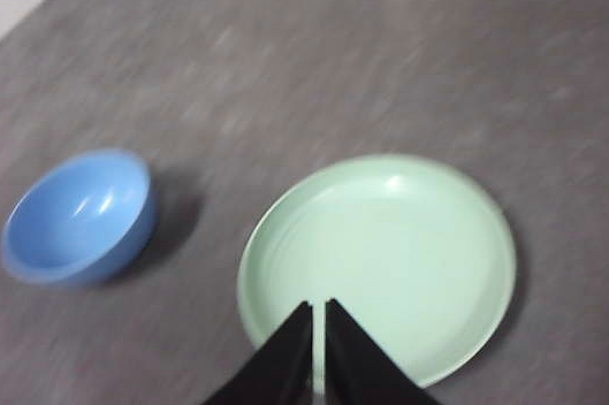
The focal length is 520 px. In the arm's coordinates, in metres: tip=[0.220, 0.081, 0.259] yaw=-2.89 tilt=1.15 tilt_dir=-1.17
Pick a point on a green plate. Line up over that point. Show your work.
Green plate: pixel (382, 265)
Spot straight below the gripper: below the picture
Error right in the picture ≈ -0.016 m
Error up in the picture ≈ 0.169 m
Picture right, in the arm's axes = (cos(yaw), sin(yaw)) = (cos(-2.89), sin(-2.89)) = (-0.969, -0.249)
Picture up, in the arm's axes = (-sin(yaw), cos(yaw)) = (0.249, -0.969)
Move = error right × picture right + error up × picture up = -0.016 × (-0.969, -0.249) + 0.169 × (0.249, -0.969) = (0.058, -0.160) m
Goal = tip + move = (0.220, 0.081) + (0.058, -0.160) = (0.278, -0.079) m
Distance to move = √(0.058² + (-0.160)²) = 0.170 m
Already lined up (within 0.02 m)? 0.170 ≥ 0.02, so no
